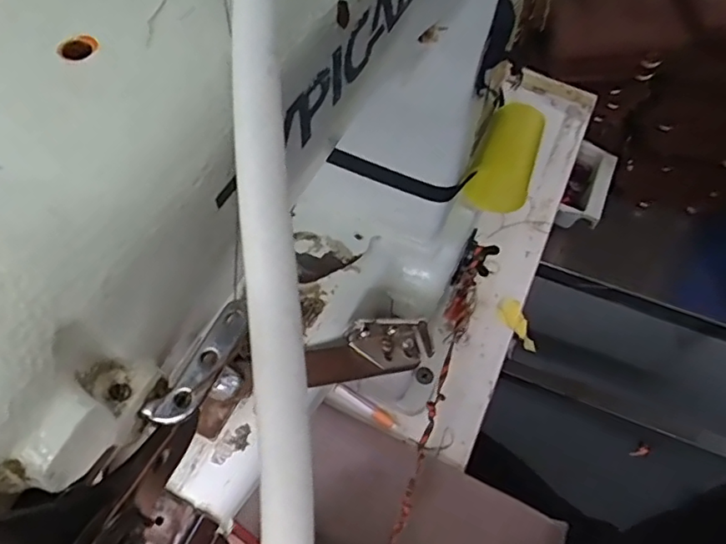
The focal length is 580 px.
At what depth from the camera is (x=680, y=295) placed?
2.670 feet

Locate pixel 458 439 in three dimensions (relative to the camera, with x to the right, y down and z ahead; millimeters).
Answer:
(79, 139, 481)

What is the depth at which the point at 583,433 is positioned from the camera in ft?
4.21

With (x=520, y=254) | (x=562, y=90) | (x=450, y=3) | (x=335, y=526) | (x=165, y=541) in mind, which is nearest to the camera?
(x=450, y=3)

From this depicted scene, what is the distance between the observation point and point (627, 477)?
4.094 feet

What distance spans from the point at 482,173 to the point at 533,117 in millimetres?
59

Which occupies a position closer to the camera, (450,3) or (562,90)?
(450,3)

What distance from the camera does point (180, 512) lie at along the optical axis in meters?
0.27

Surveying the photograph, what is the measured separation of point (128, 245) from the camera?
0.342 feet

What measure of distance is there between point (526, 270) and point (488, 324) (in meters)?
0.08

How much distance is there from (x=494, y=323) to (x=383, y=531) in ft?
0.74

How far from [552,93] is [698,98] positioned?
0.21 metres

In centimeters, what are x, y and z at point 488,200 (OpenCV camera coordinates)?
(7.7, -4.4, 35.5)

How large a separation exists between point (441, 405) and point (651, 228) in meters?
0.52

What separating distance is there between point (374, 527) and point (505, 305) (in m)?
0.24

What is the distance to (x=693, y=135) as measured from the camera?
32.51 inches

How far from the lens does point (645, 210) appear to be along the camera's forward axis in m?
0.86

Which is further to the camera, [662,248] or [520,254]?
[662,248]

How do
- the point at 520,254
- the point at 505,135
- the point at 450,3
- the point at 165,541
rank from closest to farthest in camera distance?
the point at 450,3
the point at 165,541
the point at 505,135
the point at 520,254

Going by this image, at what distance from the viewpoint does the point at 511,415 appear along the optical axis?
4.202 ft

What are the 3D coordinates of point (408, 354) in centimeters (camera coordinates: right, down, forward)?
(2.6, 4.7, 33.4)

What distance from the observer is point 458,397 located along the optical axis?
0.50 m

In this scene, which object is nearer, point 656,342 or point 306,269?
point 306,269
